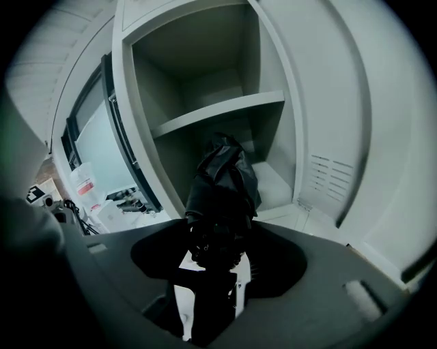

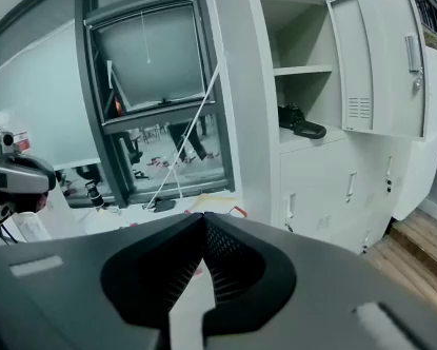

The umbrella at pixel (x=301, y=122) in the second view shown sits 48.9 cm from the camera.
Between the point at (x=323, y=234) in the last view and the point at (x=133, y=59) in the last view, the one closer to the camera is the point at (x=323, y=234) in the last view.
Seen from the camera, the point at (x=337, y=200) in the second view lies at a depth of 56.2 cm.
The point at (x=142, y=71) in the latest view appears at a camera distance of 100.0 cm.
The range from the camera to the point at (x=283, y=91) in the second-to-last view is 14.2 cm.
